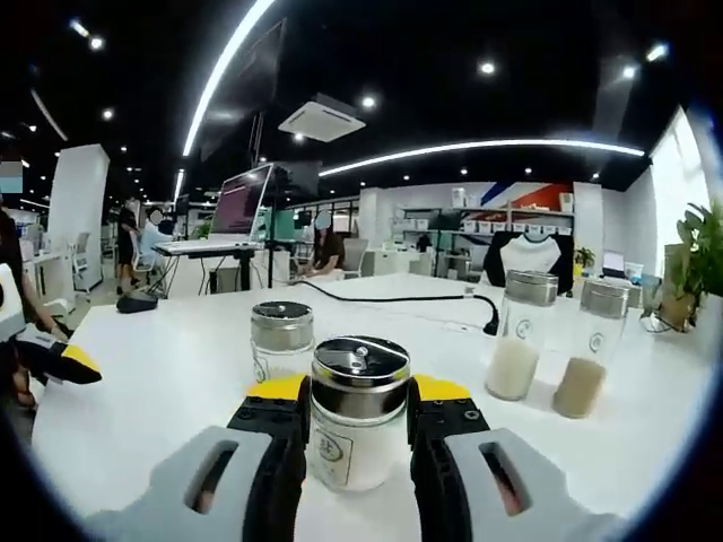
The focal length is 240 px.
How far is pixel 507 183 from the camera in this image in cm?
428.6

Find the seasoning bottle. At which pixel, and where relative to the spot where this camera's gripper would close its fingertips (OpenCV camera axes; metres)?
(360, 435), offset (-0.011, 0.016, -0.042)

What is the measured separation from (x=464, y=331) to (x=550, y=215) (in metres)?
4.830

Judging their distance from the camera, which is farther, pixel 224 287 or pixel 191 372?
pixel 224 287

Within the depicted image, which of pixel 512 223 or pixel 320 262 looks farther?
pixel 512 223

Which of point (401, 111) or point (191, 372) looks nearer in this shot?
point (191, 372)

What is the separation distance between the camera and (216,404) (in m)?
0.152

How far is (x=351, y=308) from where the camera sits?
48.7 cm

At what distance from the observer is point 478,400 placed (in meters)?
0.179

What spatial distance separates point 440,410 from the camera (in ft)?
0.236

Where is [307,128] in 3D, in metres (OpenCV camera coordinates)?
(-0.736, -2.043, 2.921)

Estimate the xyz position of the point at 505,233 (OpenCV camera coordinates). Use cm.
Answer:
(71.5, -18.5, 100.1)

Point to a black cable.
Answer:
(384, 299)

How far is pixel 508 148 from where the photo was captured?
11.301 ft

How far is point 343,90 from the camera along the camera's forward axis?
2492mm

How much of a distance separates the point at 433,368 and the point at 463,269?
4.830 meters

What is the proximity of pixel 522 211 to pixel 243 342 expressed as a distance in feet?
16.879

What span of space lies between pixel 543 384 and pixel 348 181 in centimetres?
593.0

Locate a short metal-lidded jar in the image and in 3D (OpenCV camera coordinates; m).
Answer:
[281, 335], at (-0.049, 0.041, 0.141)

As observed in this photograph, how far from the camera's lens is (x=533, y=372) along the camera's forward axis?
164 mm
